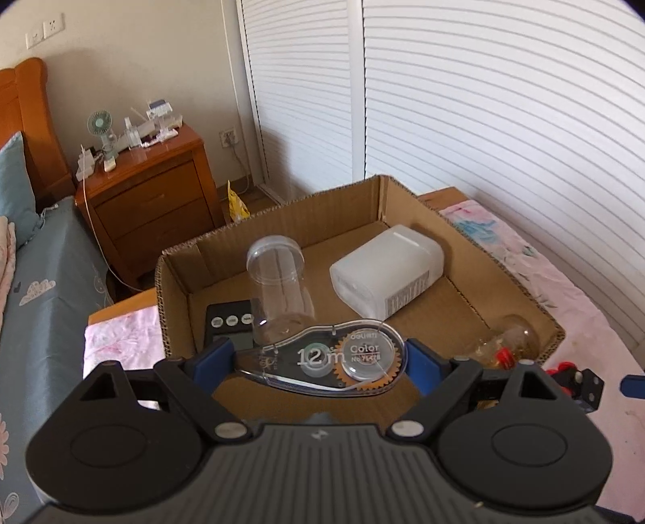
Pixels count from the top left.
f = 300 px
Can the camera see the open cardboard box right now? yes
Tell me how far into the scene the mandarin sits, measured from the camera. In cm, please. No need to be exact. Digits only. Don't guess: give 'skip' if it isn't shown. skip
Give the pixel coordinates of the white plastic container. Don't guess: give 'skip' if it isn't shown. (387, 274)
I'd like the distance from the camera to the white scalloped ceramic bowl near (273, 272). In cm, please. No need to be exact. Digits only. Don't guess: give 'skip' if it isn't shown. skip
